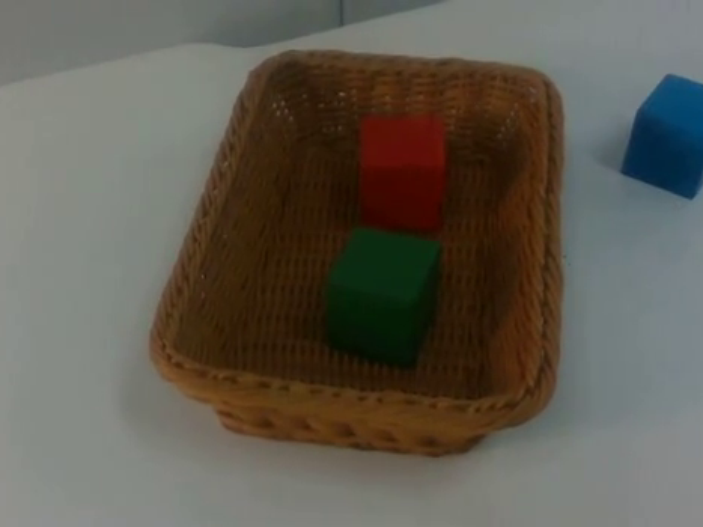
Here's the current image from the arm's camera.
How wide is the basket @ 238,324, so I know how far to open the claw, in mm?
195 mm.
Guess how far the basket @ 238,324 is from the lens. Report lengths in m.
0.52 m.
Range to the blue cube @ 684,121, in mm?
564 mm.
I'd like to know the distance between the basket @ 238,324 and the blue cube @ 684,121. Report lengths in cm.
30 cm.
